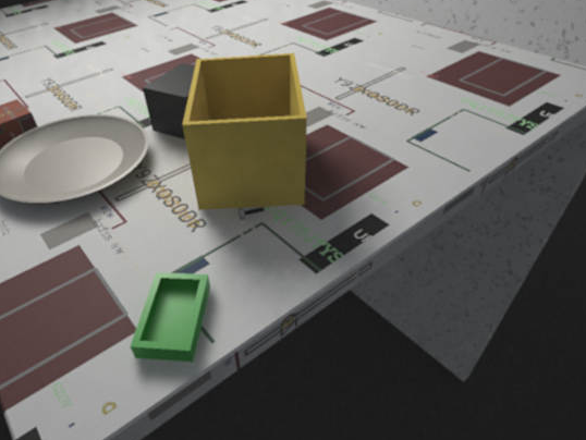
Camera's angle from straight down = 48°
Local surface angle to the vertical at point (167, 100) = 0°
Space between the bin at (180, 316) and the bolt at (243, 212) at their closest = 3 in
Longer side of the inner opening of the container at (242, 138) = 5 in
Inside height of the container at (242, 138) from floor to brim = 4 in
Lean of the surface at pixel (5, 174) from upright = 67°
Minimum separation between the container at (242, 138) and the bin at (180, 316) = 4 in
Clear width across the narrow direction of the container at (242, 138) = 4 in
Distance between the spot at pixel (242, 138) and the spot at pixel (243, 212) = 3 in
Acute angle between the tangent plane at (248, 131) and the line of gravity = 0°
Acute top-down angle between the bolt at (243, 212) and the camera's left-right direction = 18°
